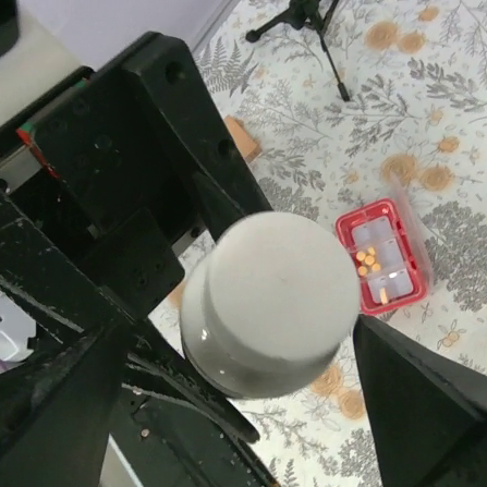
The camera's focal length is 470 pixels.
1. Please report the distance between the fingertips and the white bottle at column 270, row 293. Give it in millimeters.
Around 37 mm to the white bottle at column 270, row 293.
